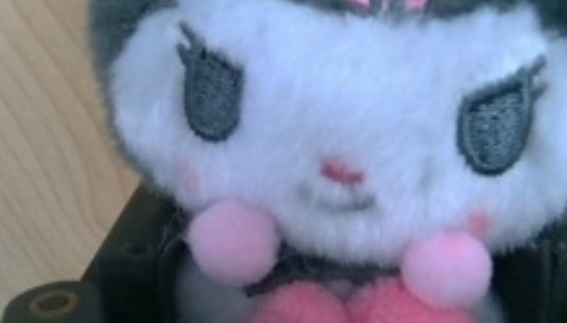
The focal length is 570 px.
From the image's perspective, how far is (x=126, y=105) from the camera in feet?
0.232

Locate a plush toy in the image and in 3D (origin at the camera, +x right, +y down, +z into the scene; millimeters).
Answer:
(368, 157), at (10, 0, 67)

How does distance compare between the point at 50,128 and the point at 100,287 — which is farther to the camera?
the point at 50,128

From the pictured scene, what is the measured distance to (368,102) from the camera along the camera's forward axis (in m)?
0.064

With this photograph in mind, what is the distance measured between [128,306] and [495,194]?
0.049m

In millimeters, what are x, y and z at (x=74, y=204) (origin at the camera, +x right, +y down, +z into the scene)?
(-94, 19, 252)

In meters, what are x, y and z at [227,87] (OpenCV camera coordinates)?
(-0.007, -0.009, 0.066)

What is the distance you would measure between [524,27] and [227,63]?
33mm

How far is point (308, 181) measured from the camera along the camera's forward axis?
6.9cm

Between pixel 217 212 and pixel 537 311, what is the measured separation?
0.045 m

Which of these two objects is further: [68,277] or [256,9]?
[68,277]

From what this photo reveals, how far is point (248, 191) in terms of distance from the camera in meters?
0.071

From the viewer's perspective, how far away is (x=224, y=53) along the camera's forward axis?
6.5cm

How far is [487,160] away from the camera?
0.220 ft

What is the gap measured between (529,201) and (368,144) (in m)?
0.022

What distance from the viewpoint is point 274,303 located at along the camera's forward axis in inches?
2.90

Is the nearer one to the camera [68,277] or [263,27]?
[263,27]

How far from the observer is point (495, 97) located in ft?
0.212
